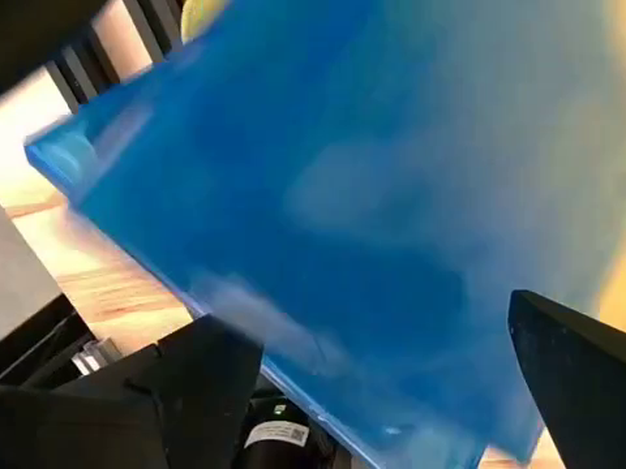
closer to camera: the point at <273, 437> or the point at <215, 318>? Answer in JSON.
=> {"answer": "point at <215, 318>"}
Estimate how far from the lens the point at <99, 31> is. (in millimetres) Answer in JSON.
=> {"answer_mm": 217}
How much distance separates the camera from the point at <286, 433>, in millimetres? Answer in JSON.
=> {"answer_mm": 241}
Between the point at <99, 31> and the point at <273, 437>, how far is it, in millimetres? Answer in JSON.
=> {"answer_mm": 229}
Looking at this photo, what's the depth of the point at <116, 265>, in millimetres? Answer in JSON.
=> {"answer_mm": 290}
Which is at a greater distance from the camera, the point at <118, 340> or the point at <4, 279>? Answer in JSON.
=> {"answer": "point at <4, 279>"}
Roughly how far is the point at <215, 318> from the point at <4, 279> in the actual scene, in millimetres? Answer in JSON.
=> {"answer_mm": 1678}
